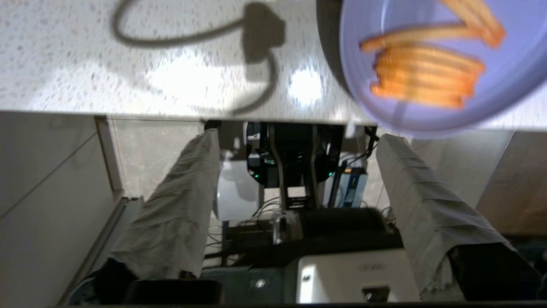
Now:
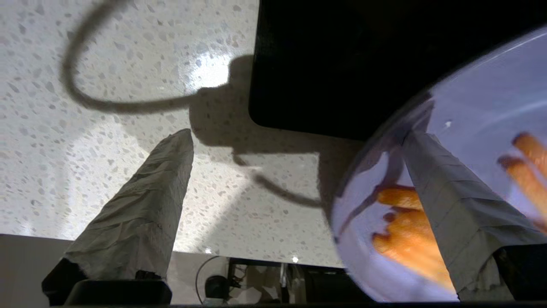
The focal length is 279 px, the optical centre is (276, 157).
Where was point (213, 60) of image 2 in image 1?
out of view
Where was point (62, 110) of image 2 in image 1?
out of view
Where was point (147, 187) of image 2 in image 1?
on the gripper
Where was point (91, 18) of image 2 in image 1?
out of view
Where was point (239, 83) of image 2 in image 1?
out of view
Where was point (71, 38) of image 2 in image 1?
out of view
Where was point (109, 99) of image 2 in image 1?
out of view
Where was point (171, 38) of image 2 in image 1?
out of view
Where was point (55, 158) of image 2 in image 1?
[114, 38]
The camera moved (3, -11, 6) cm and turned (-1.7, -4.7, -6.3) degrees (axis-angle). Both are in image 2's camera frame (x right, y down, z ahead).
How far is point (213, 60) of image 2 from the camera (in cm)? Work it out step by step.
Match in image 1: out of view, so can't triangulate
Estimated depth: about 12.4 cm
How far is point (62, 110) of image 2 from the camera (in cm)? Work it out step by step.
Match in image 1: out of view, so can't triangulate
Estimated depth: about 13.9 cm
